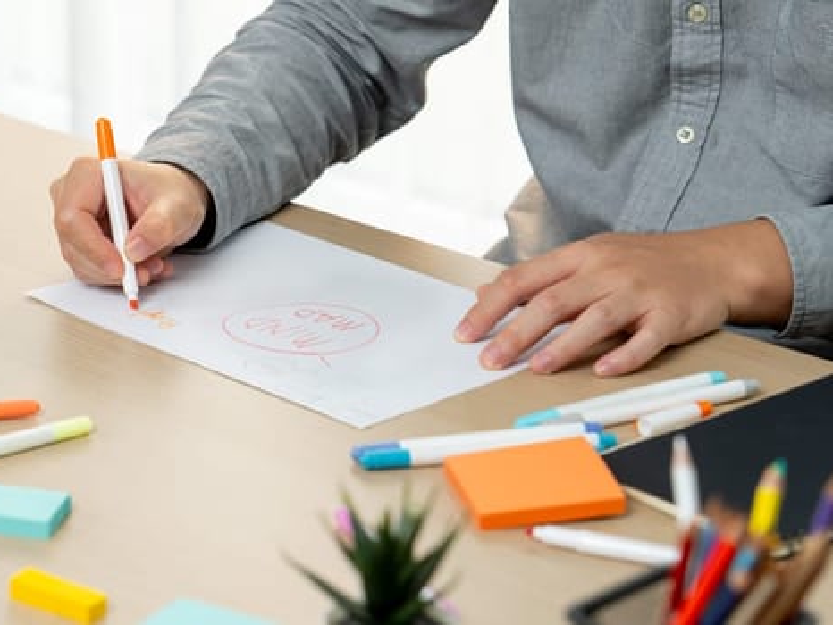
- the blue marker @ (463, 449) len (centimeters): 13
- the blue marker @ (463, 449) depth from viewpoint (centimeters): 136
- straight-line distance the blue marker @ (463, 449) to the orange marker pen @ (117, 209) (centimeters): 32
